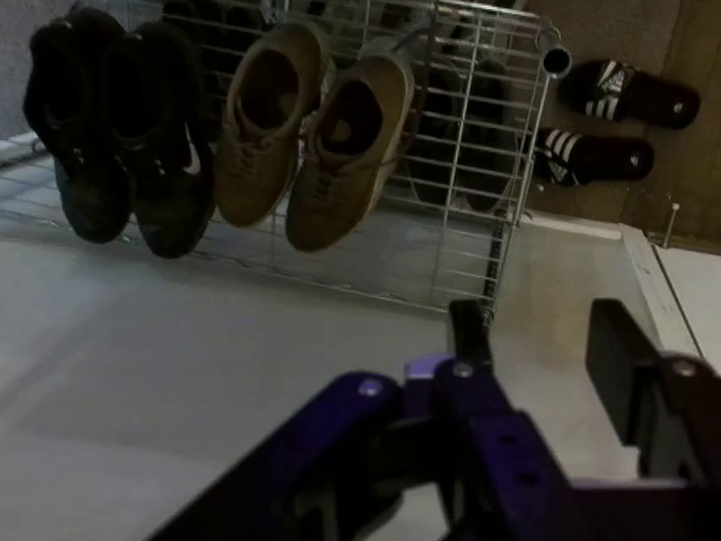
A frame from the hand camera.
The spot at (416,348) and the spot at (642,526): which one is nearer to the camera? Answer: The spot at (642,526).
The spot at (144,367) and the spot at (634,3): which one is nearer to the camera? Answer: The spot at (144,367).
The spot at (196,59) and the spot at (595,293): which one is nearer to the camera? Answer: The spot at (196,59).
How far from the camera would you say the spot at (106,327) is? No need to be exact. Answer: 801 mm.
